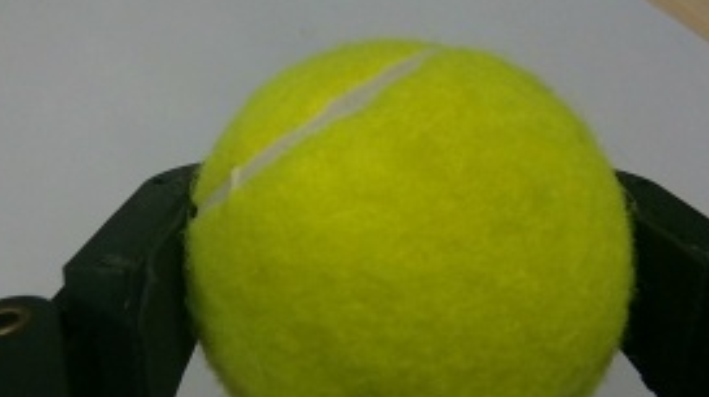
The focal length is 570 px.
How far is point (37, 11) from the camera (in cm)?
25.4
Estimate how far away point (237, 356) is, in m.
0.074
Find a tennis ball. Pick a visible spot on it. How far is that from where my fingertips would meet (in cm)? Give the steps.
Where the fingertips would meet: at (391, 200), depth ≈ 11.2 cm
Tennis ball: at (411, 229), depth ≈ 6.6 cm
Forward = object depth − fingertip depth = 6.6 − 11.2 = -4.6 cm
Right of the fingertips ≈ -0.1 cm
Down from the fingertips ≈ 0.1 cm
Straight-line distance = √(forward² + right² + down²) = √((-4.6)² + (-0.1)² + 0.1²) = 4.6 cm
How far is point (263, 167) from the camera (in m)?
0.073
